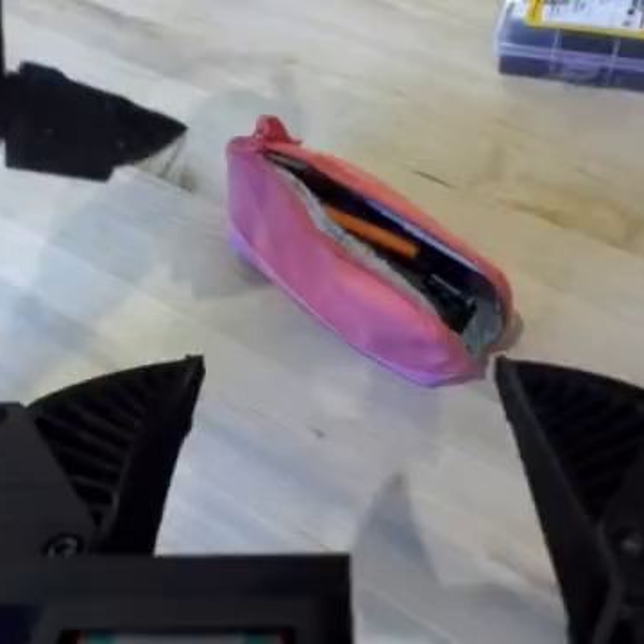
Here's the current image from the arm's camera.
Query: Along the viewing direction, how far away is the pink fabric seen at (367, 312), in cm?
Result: Somewhere near 42.1 cm.
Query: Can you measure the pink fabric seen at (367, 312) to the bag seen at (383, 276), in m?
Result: Straight line: 0.030 m.
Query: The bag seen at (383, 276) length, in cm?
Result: Best guess, 21.6 cm.
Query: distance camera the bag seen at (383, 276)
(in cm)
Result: Maybe 40.3 cm.
